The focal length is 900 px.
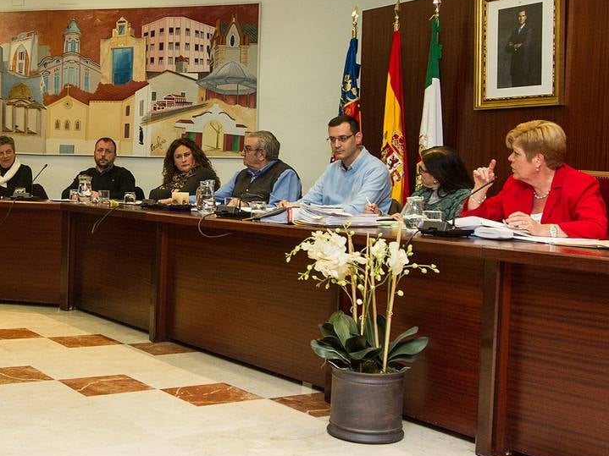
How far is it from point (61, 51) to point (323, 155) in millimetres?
2721

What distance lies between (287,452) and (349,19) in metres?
5.48

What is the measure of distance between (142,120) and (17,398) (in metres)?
5.16

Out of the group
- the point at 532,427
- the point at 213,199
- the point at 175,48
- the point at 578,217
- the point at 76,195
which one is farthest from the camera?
the point at 175,48

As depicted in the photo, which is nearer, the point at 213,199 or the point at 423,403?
the point at 423,403

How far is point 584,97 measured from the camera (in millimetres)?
5392

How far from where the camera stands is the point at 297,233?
3678 millimetres

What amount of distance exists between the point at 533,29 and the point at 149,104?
12.6 ft

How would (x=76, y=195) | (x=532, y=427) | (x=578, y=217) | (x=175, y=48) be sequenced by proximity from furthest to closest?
(x=175, y=48), (x=76, y=195), (x=578, y=217), (x=532, y=427)

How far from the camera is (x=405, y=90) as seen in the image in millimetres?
6613

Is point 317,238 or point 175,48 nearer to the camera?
point 317,238

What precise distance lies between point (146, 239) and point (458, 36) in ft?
8.47

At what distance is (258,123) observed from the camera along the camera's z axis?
8.12 m

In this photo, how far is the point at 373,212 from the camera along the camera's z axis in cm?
453

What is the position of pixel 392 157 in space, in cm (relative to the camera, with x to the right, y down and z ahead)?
(60, -49, 636)

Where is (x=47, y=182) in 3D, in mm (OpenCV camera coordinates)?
(-2523, -452, 8597)

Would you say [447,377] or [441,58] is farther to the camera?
[441,58]

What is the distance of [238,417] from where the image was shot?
328 centimetres

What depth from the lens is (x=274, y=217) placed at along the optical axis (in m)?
4.22

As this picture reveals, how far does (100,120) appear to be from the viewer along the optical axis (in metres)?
8.35

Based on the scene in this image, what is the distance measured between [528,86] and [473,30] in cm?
59

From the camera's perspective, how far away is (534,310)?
9.43ft

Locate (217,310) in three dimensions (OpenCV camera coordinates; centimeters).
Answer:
(-44, 41, 442)
